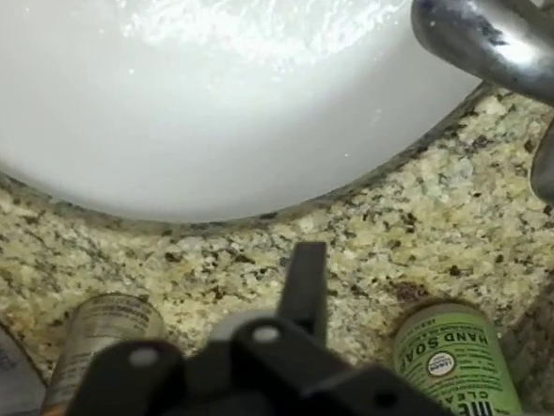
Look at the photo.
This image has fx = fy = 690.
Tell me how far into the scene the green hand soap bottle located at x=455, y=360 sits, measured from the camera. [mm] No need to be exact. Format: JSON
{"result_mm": 376}
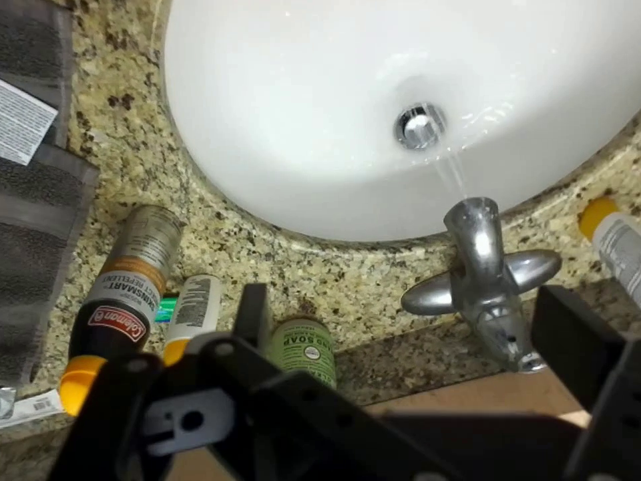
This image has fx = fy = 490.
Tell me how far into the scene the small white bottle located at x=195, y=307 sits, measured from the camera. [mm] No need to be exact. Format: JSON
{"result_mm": 450}
